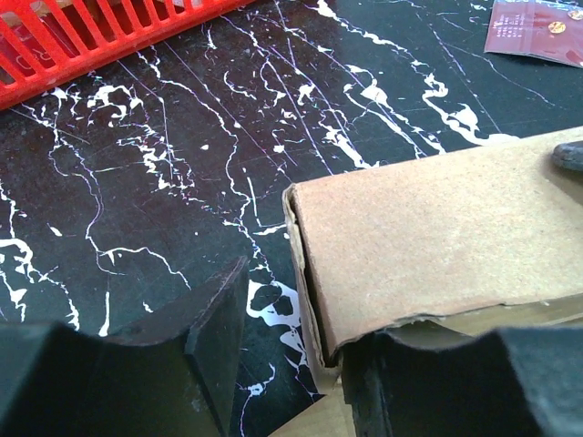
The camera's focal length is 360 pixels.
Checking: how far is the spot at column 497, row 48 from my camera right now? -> 25.8 cm.
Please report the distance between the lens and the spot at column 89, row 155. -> 23.6 cm.
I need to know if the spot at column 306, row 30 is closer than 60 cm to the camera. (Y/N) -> Y.
